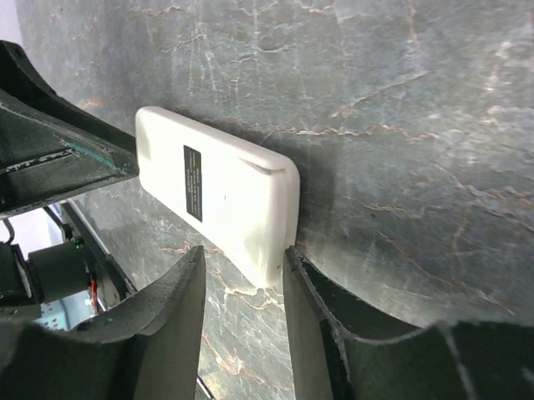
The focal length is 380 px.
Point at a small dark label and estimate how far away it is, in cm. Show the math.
Pixel: (192, 156)
Edges: (192, 148), (194, 217)
Apparent size = sqrt((194 - 192)^2 + (217 - 148)^2) = 69 px
Actual size: about 3.5 cm
Distance from the camera = focal length * actual size / apparent size = 380 * 3.5 / 69 = 19.3 cm
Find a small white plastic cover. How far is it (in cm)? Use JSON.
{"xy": [226, 182], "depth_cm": 16.5}
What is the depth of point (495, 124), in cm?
9.6
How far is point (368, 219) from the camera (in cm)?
13.3
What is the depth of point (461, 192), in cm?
10.6
